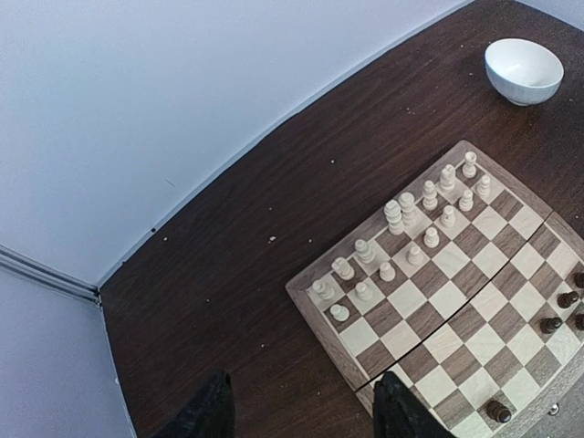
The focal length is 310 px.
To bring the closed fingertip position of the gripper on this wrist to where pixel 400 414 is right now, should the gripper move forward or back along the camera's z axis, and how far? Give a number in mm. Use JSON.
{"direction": "back", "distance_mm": 27}

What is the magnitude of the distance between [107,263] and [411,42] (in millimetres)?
743

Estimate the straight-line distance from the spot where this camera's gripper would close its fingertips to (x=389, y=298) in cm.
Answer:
22.4

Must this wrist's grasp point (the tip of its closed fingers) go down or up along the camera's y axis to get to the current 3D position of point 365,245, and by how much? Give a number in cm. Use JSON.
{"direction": "up", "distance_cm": 3.5}

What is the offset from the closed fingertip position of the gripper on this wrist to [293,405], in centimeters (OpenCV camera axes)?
(-0.9, 14.8, 21.6)

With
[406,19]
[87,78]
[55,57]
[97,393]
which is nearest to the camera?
[55,57]

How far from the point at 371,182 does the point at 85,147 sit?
427 mm

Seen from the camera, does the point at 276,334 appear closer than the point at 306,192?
Yes

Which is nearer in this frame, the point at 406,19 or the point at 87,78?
the point at 87,78

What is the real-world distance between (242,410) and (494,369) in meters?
0.285

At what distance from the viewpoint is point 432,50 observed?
46.2 centimetres

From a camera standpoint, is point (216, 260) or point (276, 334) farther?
point (216, 260)

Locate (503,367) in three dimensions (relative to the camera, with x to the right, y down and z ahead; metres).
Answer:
(0.190, 0.130, 0.224)

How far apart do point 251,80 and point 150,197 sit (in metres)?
0.269

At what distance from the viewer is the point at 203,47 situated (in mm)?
380

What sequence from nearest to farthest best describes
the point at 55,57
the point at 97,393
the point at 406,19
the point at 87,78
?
the point at 55,57
the point at 87,78
the point at 97,393
the point at 406,19

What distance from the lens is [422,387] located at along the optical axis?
248 millimetres

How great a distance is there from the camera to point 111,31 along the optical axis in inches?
11.59

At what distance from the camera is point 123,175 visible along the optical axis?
0.449 metres

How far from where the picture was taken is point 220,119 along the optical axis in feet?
1.568

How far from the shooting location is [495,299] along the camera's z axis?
0.254 metres

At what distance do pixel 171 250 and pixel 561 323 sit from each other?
1.793ft

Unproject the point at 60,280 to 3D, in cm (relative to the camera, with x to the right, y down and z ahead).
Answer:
(-47.6, 10.4, 47.7)

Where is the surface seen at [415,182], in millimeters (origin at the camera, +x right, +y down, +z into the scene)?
(136, -53, 343)

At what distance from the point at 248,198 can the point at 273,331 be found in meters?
0.207

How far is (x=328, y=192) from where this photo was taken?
412 millimetres

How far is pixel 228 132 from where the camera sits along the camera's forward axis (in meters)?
0.503
